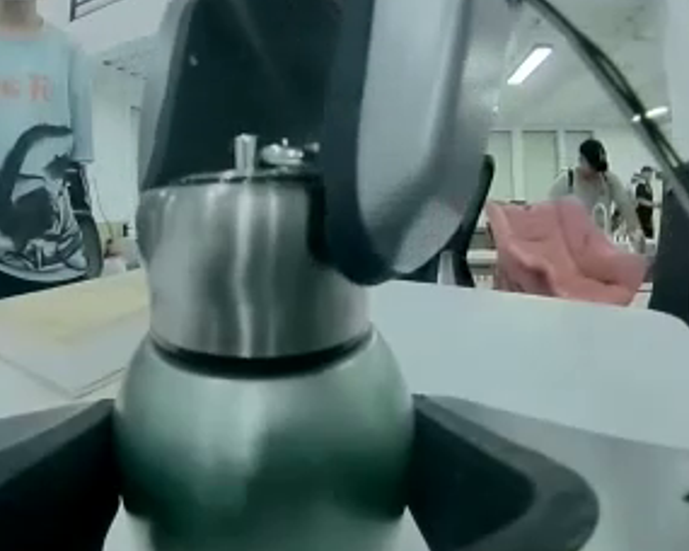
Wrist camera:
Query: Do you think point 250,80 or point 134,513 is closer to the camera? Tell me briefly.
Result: Comparing how far point 250,80 and point 134,513 are from the camera, the nearer is point 134,513.
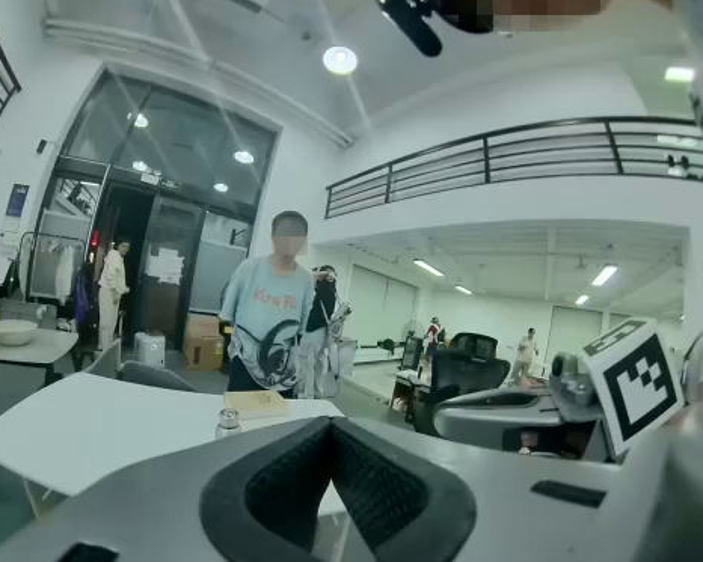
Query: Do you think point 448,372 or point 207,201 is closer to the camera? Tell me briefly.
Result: Comparing how far point 448,372 and point 207,201 are from the camera, the nearer is point 448,372.
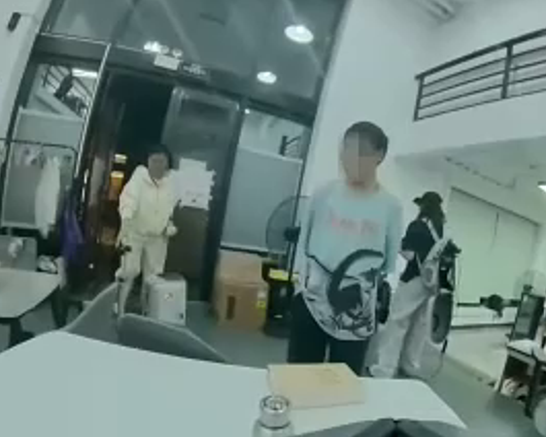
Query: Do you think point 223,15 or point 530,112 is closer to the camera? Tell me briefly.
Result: Comparing how far point 223,15 and point 530,112 are from the camera, the nearer is point 530,112.
